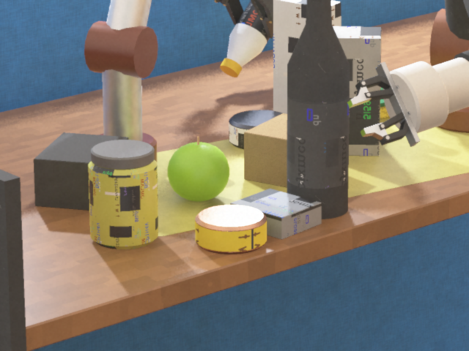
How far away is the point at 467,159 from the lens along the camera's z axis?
2913 millimetres

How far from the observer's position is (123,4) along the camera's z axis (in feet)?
9.279

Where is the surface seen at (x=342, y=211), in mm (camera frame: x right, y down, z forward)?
(133, 45, 2700)

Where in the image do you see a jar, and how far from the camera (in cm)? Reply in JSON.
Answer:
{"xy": [123, 194], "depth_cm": 256.2}

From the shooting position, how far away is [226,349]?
3.559m

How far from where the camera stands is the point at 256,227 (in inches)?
101.23

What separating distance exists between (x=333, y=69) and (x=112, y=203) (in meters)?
0.315

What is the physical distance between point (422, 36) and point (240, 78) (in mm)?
382

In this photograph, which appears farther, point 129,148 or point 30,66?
point 30,66

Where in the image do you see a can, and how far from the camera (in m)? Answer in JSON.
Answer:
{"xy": [231, 229], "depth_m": 2.559}

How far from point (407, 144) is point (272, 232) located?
1.356ft

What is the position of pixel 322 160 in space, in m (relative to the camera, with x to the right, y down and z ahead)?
(0.106, -0.018, 2.663)

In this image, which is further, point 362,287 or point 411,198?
point 362,287

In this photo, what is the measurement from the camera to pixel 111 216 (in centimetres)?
257.3

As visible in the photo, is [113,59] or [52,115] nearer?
[113,59]

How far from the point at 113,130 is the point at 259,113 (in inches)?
9.34

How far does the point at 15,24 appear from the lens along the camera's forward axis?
10.254 feet

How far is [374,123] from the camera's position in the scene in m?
2.912

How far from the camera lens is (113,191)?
8.406 ft
